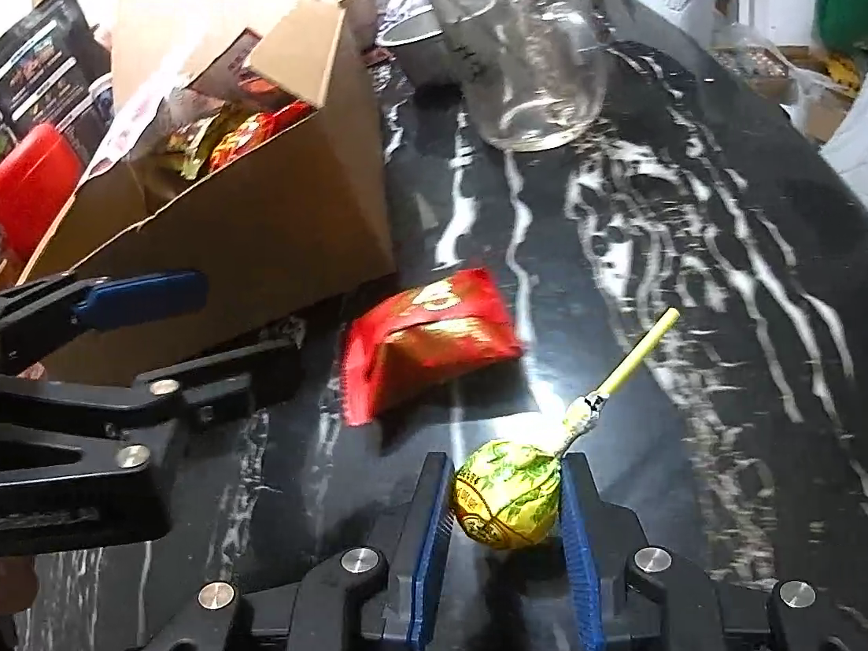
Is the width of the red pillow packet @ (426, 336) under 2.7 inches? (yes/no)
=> yes
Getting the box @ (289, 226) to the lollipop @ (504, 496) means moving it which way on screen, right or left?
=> right
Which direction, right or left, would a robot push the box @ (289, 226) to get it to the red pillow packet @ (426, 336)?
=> right
